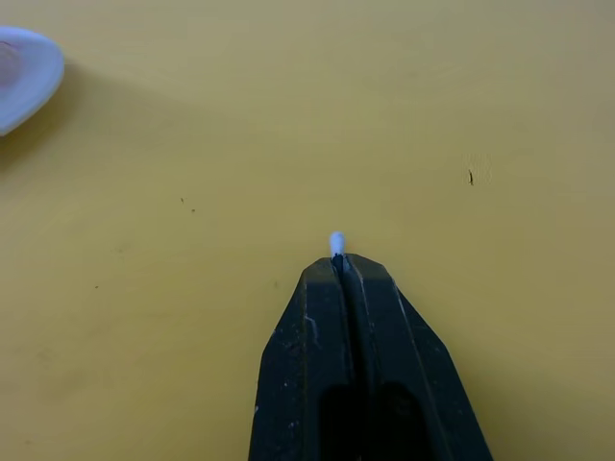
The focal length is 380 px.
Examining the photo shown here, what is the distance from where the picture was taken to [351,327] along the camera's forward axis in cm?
7.0

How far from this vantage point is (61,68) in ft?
0.513

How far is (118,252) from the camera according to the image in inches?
4.41

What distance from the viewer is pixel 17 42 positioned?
168 millimetres

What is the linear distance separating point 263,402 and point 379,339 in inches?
0.84

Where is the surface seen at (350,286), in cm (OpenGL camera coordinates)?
(0.9, -1.1, -7.9)

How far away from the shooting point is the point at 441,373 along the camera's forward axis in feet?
0.208

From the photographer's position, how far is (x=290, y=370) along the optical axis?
2.49 inches

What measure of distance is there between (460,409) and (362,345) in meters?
0.018

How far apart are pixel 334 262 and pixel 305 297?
18 mm

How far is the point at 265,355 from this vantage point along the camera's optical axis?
0.220 ft

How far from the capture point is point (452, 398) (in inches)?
2.39

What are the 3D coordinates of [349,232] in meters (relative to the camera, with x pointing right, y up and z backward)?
(0.012, 0.000, -0.109)

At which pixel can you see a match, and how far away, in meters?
(337, 244), 0.104 meters
